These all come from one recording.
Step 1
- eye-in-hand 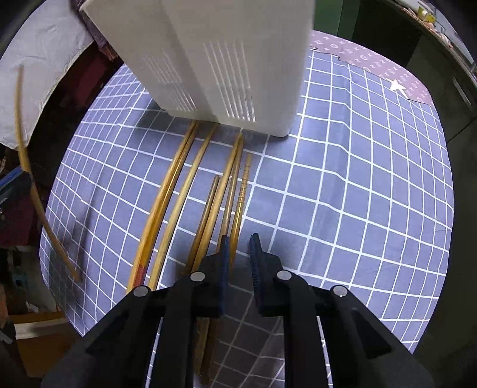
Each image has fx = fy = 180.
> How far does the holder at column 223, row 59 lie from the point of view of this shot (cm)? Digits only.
8.4
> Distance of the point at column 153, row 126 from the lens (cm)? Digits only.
18.3
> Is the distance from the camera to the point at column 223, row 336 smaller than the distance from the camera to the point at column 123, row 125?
yes
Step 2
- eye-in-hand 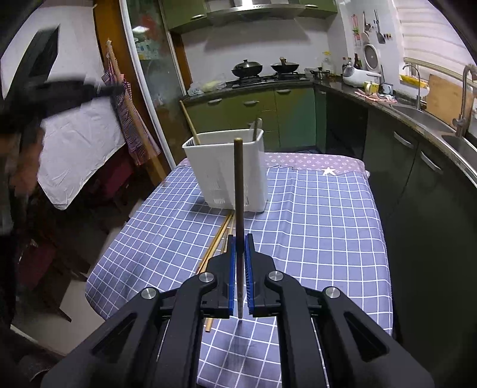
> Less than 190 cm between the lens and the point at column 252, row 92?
yes
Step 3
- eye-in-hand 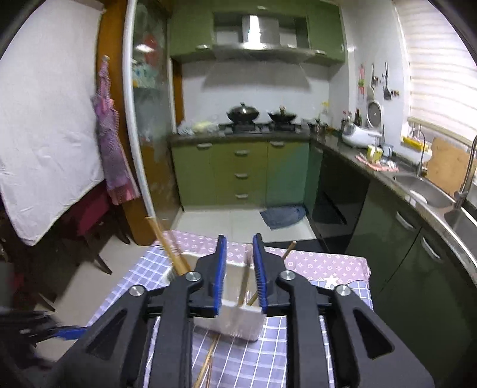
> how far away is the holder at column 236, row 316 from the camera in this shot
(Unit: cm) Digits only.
20.0
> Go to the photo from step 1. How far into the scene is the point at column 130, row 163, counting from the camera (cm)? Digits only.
17.6
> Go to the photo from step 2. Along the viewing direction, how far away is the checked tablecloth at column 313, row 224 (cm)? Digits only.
32.7
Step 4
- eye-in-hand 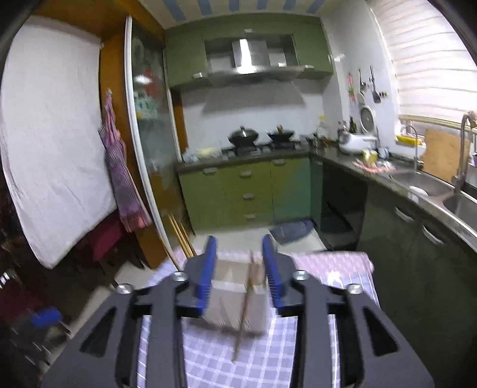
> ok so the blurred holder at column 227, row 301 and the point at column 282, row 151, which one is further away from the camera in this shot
point at column 282, row 151
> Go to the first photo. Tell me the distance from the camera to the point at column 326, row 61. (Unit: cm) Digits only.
17.3
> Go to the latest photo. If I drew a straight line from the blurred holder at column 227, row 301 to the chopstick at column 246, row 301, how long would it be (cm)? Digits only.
3.4
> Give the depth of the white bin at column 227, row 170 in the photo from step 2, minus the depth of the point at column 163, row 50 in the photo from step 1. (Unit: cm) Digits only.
24.4
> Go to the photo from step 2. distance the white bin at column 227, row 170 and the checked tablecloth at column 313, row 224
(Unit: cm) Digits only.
19.1
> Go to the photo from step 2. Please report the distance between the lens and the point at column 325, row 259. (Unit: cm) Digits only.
26.6
